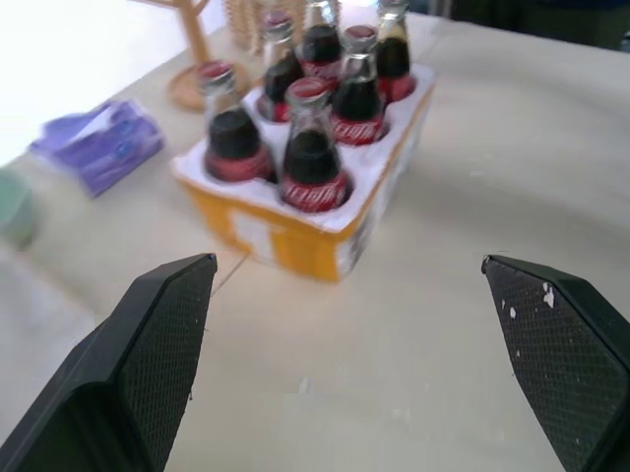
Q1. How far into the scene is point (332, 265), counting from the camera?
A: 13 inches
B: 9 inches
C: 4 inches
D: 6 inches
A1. A

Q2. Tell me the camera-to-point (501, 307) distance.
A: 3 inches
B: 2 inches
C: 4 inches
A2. C

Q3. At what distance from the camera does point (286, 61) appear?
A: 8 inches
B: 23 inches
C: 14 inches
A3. C

